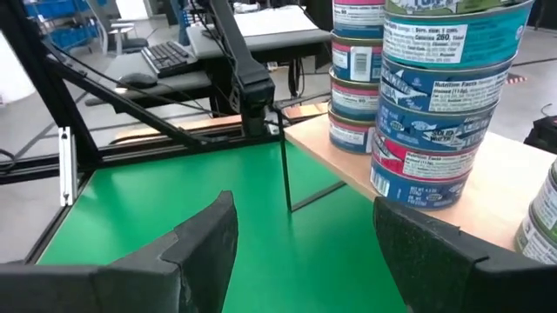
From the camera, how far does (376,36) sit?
254mm

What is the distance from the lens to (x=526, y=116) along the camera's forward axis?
2.288 m

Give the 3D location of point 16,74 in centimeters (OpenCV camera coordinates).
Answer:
(-328.3, -103.7, 344.9)

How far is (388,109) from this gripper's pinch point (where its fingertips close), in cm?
14.0

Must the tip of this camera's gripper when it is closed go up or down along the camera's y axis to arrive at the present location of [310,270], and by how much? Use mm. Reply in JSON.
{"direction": "down", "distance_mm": 129}

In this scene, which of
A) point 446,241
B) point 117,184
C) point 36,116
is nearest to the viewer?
point 446,241

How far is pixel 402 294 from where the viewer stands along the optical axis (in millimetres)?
85

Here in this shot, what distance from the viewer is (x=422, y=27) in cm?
16.8

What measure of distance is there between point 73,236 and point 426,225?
0.538 m

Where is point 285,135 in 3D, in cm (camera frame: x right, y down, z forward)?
(0.5, -3.1, 39.0)

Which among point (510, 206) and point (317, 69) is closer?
point (510, 206)

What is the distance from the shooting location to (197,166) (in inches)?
23.25

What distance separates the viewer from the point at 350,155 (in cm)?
32.2

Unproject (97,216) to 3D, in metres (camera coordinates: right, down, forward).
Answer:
(-0.320, 0.101, 0.484)

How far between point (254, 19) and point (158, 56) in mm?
374

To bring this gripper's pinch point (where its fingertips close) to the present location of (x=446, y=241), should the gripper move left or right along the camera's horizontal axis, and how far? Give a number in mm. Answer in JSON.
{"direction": "right", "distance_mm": 28}

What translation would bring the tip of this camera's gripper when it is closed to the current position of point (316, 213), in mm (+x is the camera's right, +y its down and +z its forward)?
(46, 71, 342)

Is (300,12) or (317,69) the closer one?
(300,12)

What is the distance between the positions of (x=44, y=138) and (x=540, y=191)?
11.199 ft

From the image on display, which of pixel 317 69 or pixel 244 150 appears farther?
pixel 317 69

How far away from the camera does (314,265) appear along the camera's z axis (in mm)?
371

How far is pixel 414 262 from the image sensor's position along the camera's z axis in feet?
0.254

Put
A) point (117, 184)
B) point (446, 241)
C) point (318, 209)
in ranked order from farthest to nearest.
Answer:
point (117, 184), point (318, 209), point (446, 241)

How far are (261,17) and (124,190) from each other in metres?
0.803

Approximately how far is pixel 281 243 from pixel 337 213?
0.104 meters

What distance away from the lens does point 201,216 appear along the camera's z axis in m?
0.085

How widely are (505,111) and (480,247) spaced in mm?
2992
